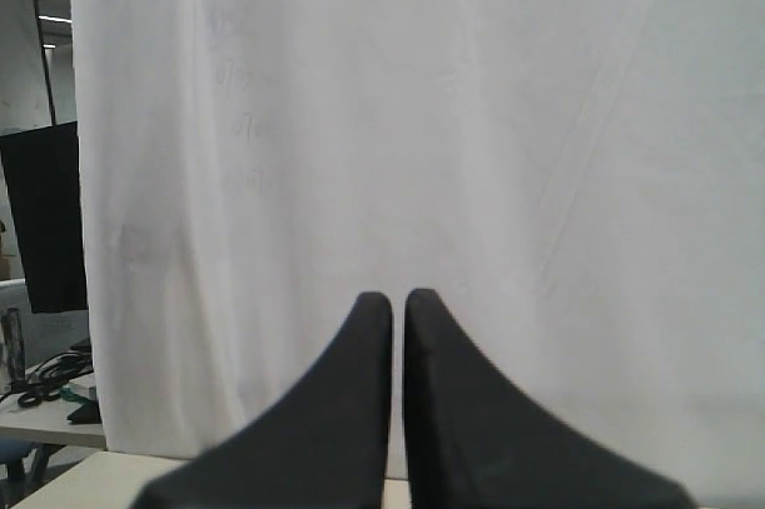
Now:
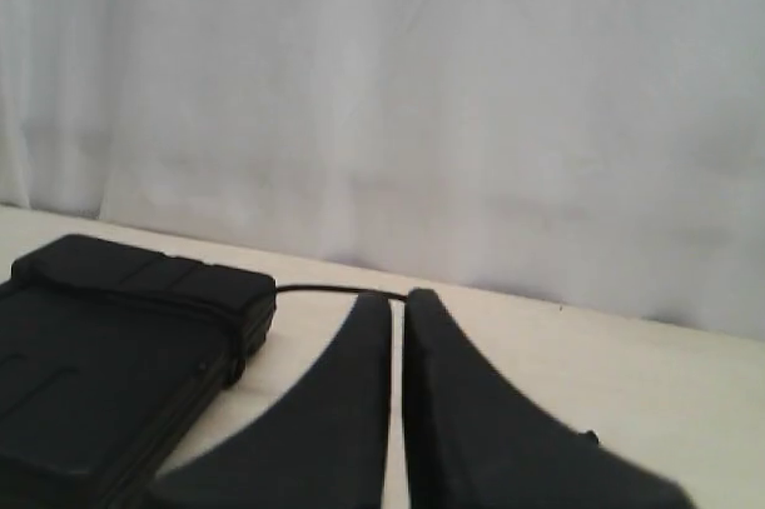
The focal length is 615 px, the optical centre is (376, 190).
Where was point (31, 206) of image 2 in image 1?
hidden
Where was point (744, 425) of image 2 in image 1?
out of view
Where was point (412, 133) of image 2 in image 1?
[597, 349]
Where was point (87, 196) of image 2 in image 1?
hidden
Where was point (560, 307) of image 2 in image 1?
out of view
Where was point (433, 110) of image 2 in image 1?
[614, 324]
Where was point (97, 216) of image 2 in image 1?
hidden
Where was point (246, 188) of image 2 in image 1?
hidden
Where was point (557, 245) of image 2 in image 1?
out of view
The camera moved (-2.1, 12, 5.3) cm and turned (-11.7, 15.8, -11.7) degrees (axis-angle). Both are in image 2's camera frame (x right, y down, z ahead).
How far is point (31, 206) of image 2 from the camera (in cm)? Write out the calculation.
Same point in image 1: hidden, so can't triangulate
Depth ≈ 81.0 cm
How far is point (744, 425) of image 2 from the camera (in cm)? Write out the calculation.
Same point in image 1: out of view, so can't triangulate
Depth ≈ 55.0 cm
